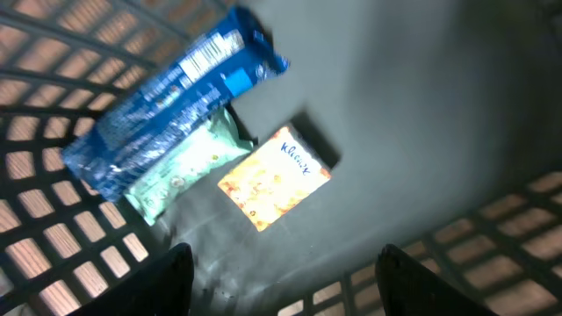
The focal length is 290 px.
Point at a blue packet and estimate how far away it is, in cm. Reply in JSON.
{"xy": [231, 61], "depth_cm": 20.4}
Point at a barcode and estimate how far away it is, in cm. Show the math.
Location: (217, 48)
Edges: (185, 72), (234, 36)
Size in the image = √((234 - 185)² + (72 - 36)²) = 61 px
True size ≈ 4.4 cm
Depth = focal length · true size / size in the image = 290 · 4.4 / 61 = 20.9 cm
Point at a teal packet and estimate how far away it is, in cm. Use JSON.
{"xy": [212, 147], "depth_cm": 22.3}
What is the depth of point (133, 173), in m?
0.221
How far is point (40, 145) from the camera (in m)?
0.210
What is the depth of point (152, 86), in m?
0.210
